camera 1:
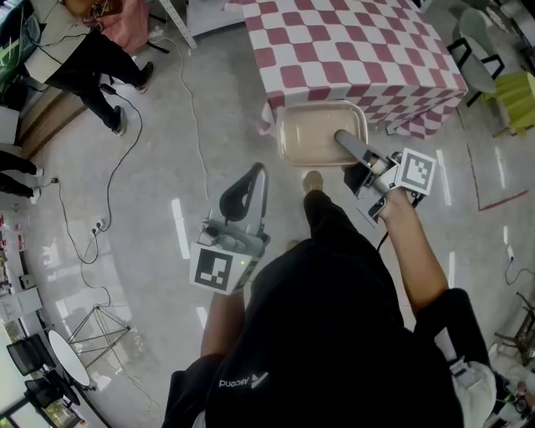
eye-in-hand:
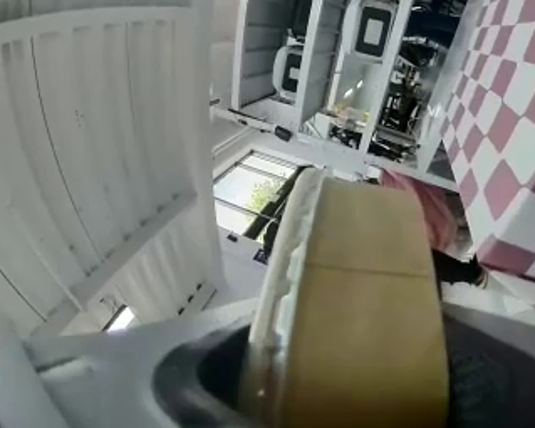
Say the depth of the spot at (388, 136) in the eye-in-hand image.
Roughly 1.35 m.
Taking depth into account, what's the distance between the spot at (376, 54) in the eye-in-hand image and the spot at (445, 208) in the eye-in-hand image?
Roughly 1.02 m.
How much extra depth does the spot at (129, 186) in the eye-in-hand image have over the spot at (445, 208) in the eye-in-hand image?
Roughly 0.75 m.
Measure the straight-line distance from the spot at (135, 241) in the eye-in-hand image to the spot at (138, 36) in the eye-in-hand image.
Roughly 1.57 m.
